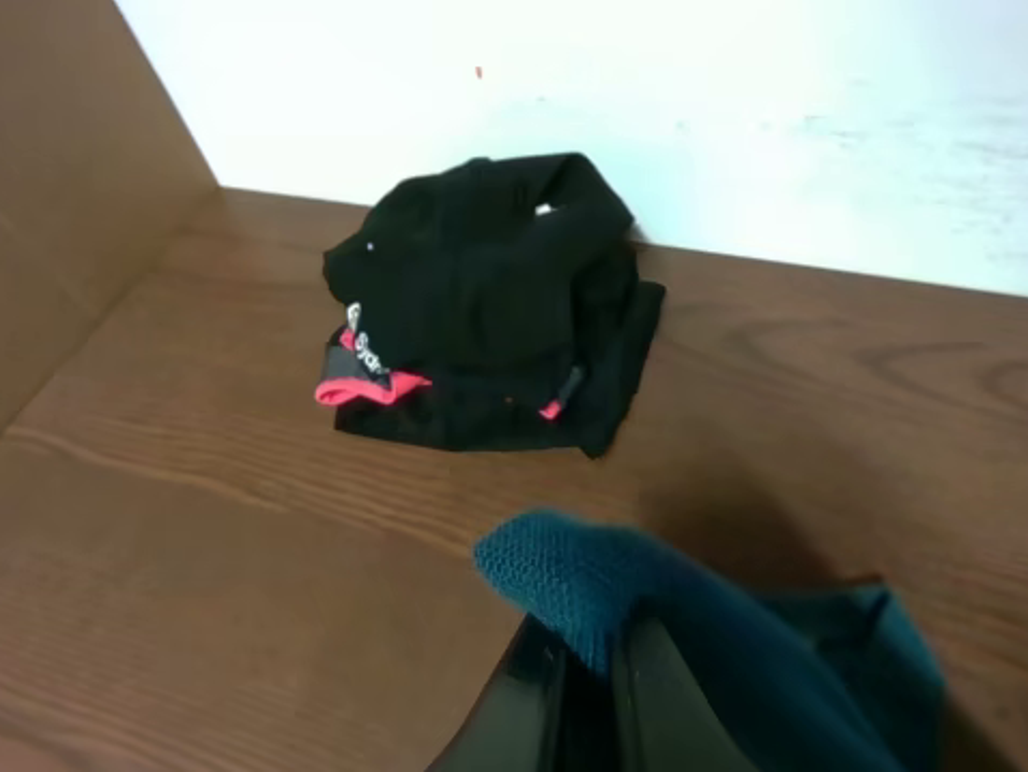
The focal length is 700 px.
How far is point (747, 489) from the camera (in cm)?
52.8
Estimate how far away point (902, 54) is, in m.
0.492
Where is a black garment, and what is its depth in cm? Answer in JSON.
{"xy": [487, 263], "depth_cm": 49.5}
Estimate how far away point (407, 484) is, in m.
0.550
